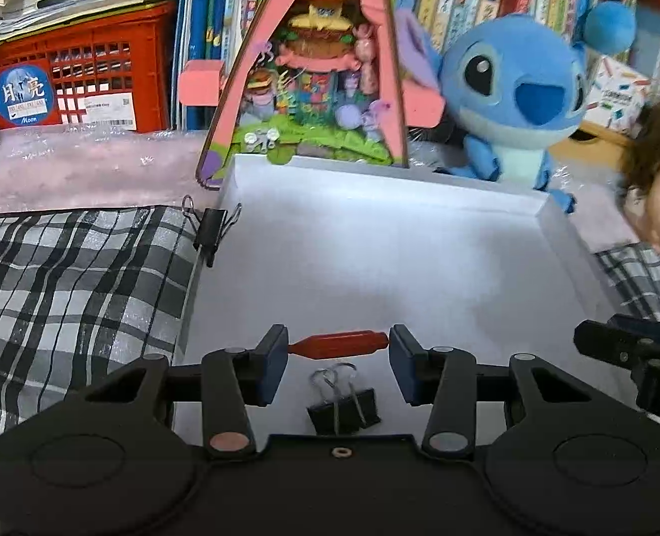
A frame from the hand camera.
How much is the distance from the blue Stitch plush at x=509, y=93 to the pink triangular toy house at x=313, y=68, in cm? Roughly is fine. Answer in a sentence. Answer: The distance is about 15 centimeters.
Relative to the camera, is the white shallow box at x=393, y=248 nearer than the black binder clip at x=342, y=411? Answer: Nope
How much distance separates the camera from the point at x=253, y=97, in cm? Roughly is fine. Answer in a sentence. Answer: I'd say 27 centimeters.
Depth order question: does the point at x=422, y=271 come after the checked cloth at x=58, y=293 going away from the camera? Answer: Yep
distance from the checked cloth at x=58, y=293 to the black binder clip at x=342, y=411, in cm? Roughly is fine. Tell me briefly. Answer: Looks like 19 centimeters.
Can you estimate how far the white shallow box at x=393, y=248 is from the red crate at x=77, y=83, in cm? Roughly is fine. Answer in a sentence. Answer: My estimate is 35 centimeters.
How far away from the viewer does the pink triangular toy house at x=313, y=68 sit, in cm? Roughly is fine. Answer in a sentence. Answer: I'd estimate 25 centimeters.
